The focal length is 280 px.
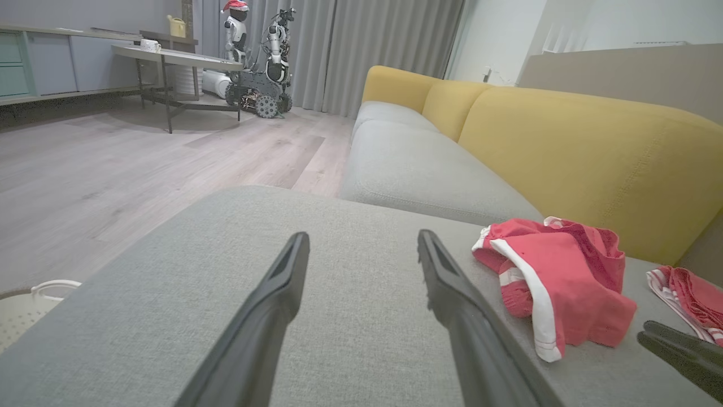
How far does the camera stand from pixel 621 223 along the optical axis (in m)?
0.640

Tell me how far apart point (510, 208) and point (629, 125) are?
0.328m

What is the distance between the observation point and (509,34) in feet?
6.122

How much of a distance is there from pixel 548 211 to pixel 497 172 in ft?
1.204

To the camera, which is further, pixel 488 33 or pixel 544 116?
pixel 488 33

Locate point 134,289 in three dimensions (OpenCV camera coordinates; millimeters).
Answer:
(-219, 71, 259)

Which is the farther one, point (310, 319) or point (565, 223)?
point (565, 223)

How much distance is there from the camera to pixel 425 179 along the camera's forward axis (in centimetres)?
75.4

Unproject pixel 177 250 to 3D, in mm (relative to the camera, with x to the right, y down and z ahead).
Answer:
(-215, 40, 317)

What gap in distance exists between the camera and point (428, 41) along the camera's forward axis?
319.9 centimetres

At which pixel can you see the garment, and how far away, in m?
(559, 282), 0.265 m

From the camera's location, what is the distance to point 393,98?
2.698 m

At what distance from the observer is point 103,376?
18.8cm

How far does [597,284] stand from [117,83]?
2.653 meters

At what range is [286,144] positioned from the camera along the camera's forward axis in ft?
6.582

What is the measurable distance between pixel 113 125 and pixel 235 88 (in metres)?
1.255

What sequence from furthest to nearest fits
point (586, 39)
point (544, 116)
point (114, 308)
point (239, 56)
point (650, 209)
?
point (239, 56)
point (586, 39)
point (544, 116)
point (650, 209)
point (114, 308)

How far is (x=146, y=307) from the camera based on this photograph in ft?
0.795
